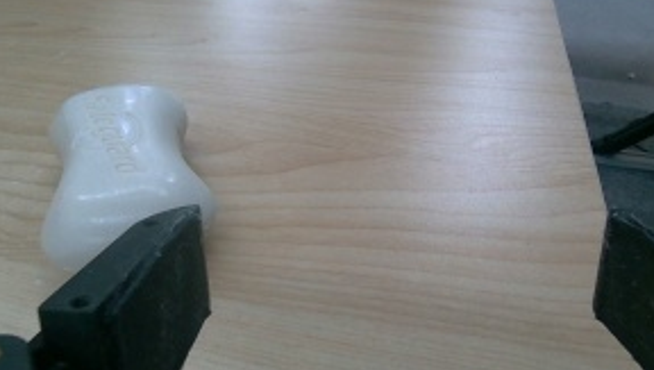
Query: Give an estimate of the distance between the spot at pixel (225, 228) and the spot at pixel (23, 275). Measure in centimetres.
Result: Looks like 6.6 centimetres.
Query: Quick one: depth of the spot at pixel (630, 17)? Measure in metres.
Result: Depth: 1.939 metres.
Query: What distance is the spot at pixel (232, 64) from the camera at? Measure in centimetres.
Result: Depth: 28.1 centimetres.
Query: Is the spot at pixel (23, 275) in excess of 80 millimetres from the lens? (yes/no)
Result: yes
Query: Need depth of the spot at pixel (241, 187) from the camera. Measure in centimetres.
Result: It's roughly 19.7 centimetres from the lens.
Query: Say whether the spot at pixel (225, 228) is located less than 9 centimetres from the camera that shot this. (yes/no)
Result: no
